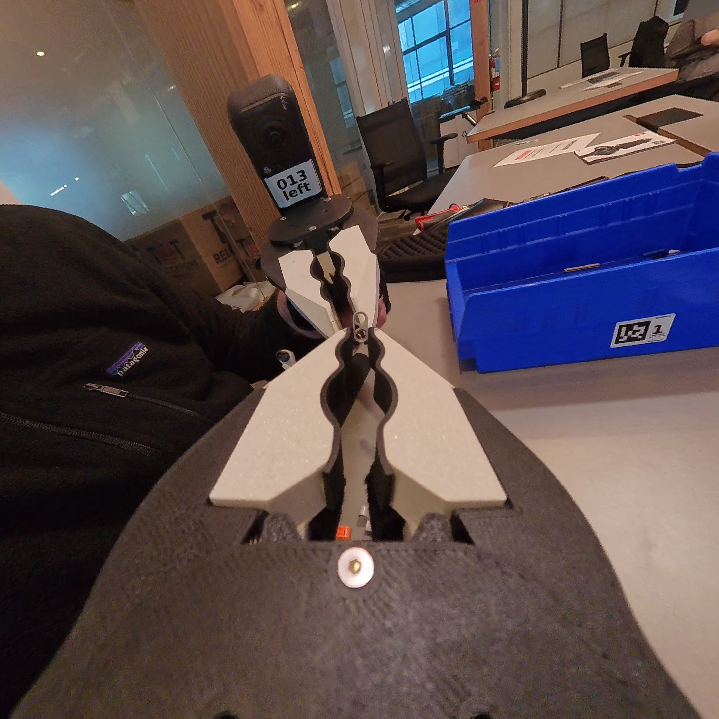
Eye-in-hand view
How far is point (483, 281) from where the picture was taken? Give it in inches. Approximately 17.6 in.
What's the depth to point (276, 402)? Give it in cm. The depth is 8.8 cm.
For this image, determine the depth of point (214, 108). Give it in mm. 537 mm, roughly.
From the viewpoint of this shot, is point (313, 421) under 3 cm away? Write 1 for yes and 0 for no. 0
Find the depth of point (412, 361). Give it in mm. 108 mm.
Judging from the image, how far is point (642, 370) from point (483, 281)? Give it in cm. They're about 22.8 cm apart.
